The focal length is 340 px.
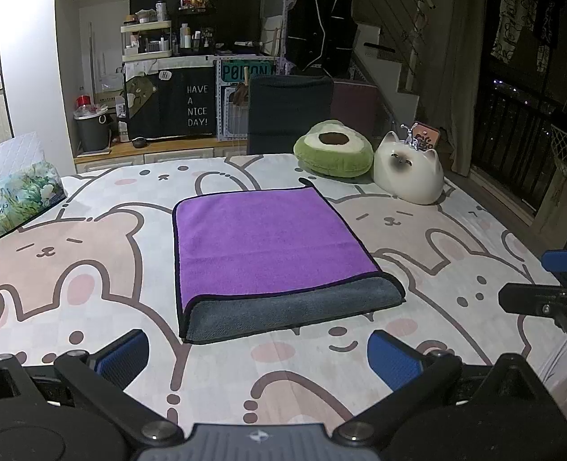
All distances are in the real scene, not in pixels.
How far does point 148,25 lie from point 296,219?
191.0cm

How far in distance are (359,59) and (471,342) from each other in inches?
87.08

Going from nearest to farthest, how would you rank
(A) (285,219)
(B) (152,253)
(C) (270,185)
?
(B) (152,253)
(A) (285,219)
(C) (270,185)

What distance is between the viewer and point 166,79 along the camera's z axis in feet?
6.350

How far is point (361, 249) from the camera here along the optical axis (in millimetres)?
524

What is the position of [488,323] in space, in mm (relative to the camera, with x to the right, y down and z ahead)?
(306, 130, 414)

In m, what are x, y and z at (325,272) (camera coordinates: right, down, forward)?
(0.060, 0.059, 0.472)

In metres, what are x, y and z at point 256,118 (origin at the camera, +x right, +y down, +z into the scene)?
(-0.105, -0.466, 1.341)

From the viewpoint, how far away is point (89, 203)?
1.892 ft

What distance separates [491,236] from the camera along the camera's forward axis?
0.612m

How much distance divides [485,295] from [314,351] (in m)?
0.310

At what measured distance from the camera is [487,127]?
2631mm

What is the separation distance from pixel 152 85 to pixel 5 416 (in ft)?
7.465

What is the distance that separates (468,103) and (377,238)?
2846 mm

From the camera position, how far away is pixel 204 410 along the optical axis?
0.288 m

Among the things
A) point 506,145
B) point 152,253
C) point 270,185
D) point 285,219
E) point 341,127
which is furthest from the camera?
point 506,145

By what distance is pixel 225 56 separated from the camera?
1.933 m

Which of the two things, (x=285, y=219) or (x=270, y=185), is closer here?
(x=285, y=219)

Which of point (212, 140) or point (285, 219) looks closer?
point (285, 219)

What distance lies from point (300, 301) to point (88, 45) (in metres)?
2.505

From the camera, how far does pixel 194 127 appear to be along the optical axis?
2.179m

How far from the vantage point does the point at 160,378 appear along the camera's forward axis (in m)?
0.310
